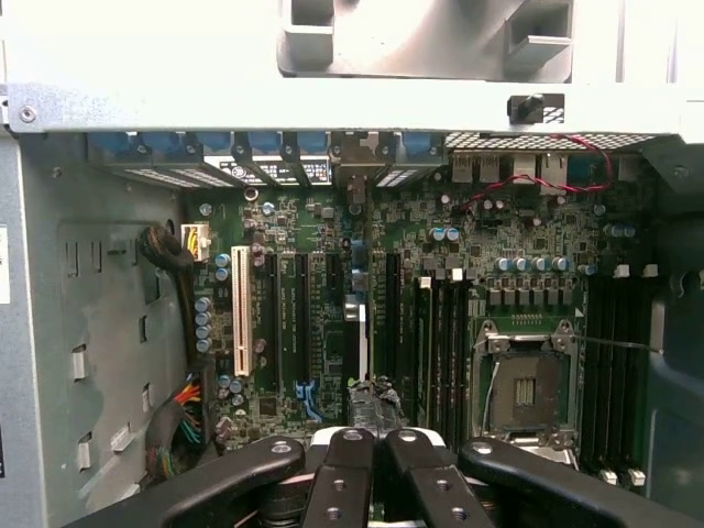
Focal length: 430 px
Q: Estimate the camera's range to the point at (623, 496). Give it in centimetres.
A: 7.7
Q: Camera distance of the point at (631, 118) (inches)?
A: 5.7
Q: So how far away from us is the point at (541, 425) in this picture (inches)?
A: 12.2
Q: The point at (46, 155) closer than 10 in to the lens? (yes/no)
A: Yes.
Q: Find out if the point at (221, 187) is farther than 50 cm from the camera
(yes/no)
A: No.
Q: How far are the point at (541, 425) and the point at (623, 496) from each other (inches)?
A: 10.1
